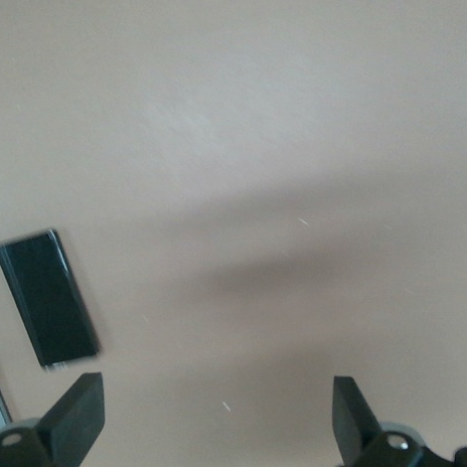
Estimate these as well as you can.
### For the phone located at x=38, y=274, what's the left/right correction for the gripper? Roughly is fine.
23 centimeters left.

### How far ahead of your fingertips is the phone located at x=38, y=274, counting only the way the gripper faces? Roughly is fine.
Roughly 28 centimeters ahead of the tips.

